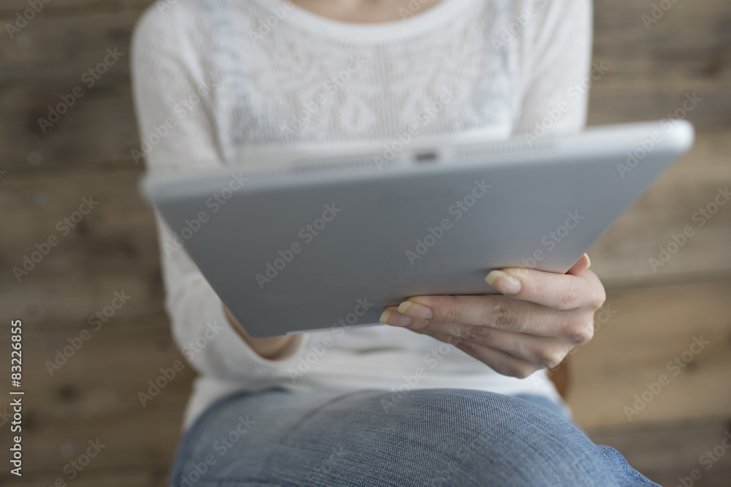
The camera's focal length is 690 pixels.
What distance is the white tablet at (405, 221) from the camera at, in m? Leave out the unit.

0.300

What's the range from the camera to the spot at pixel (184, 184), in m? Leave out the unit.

0.273

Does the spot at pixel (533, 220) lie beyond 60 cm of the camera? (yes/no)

no

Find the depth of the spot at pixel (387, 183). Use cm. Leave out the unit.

27.8

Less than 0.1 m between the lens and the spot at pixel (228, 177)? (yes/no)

no

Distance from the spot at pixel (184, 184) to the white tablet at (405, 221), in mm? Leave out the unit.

94

